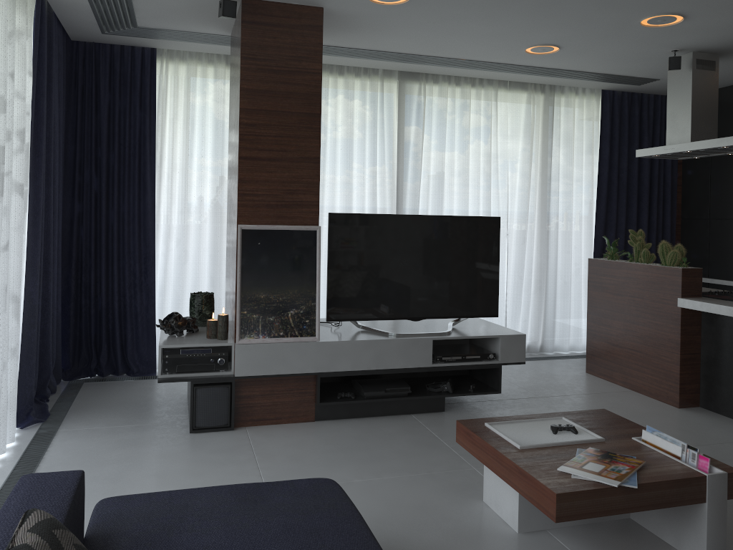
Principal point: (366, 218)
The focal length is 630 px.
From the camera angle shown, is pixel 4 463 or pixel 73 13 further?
pixel 73 13

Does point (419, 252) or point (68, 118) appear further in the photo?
point (68, 118)

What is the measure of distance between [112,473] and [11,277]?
1.18m

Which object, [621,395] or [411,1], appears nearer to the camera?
[411,1]

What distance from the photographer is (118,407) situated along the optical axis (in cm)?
409

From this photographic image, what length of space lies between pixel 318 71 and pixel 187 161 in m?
1.71

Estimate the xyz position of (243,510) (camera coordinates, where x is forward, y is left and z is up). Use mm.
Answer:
(2030, 396, -936)

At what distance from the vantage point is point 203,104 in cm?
514

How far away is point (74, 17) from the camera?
420cm

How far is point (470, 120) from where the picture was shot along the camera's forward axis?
5849 mm

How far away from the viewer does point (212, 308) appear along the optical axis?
14.0 ft

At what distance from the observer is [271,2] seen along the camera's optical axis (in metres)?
3.80

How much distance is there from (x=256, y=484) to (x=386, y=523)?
0.66 meters

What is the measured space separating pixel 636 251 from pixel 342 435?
2.70 metres

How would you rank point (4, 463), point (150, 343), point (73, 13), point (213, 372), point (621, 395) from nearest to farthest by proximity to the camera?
point (4, 463), point (213, 372), point (73, 13), point (621, 395), point (150, 343)

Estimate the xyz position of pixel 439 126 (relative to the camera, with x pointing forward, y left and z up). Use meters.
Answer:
(5.70, -0.66, 0.83)

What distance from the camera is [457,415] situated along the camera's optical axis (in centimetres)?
408

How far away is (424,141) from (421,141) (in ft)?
0.37

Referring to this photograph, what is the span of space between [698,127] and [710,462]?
3.02 m

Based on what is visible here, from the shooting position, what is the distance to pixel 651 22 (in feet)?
13.2

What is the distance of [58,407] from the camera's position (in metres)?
4.06

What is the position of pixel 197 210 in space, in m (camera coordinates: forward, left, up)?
(5.14, 1.37, 0.07)

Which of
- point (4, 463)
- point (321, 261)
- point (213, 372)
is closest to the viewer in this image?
point (4, 463)
